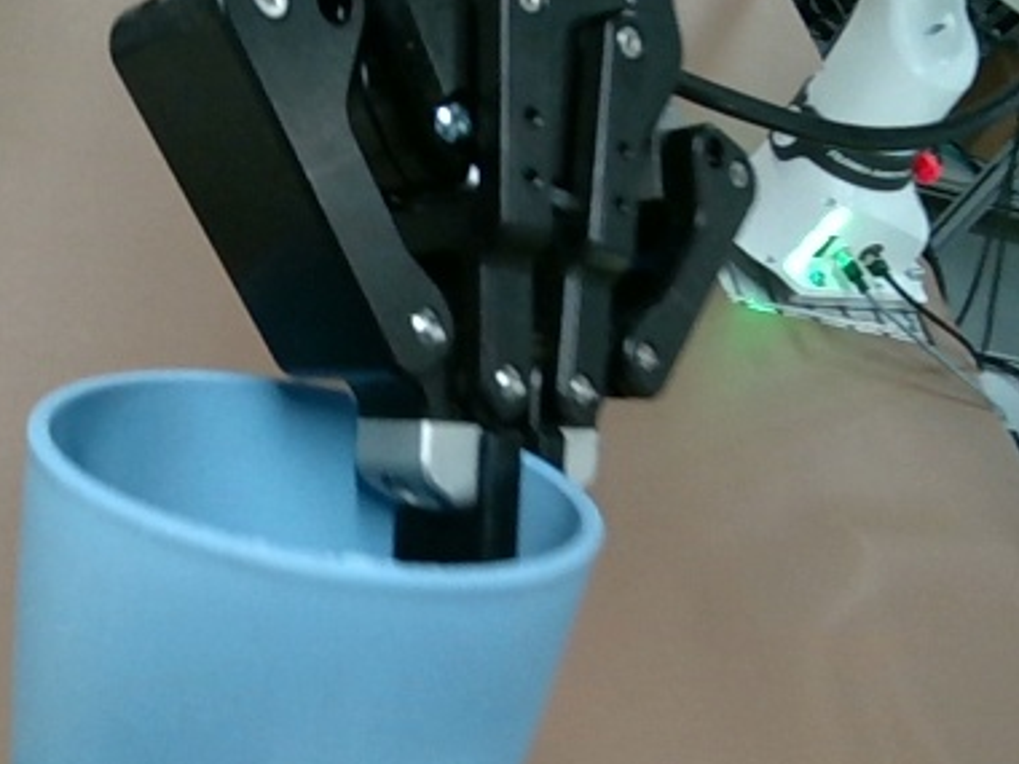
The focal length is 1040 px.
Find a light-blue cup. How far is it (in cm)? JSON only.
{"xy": [277, 719], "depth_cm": 12.8}
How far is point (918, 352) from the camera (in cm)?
98.2
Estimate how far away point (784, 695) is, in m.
0.68
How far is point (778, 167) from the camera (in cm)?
104.3
